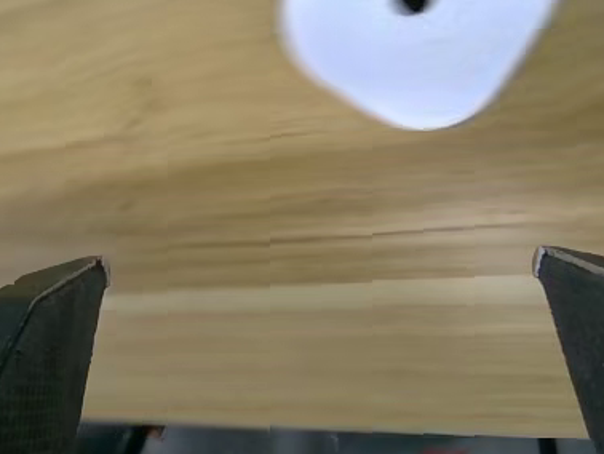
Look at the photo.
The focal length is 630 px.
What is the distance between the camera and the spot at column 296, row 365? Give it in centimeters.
22 cm
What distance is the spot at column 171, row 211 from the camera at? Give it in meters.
0.22 m
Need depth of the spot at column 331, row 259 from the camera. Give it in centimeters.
20 cm
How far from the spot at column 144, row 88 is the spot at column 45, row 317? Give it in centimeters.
15 cm
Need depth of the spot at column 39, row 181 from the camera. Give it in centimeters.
24 cm
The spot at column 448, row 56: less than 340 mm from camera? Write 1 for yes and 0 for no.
1
